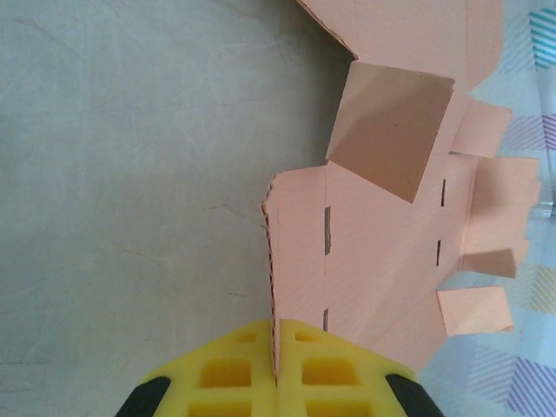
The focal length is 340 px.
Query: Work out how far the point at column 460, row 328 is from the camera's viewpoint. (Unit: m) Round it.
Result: 0.27 m
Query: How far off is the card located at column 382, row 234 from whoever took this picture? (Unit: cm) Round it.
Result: 19 cm
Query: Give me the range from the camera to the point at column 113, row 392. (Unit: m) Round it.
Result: 0.10 m
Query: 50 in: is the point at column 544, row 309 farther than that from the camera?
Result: No
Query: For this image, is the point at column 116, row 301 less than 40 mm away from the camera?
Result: No
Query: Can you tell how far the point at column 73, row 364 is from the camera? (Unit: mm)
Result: 90 mm
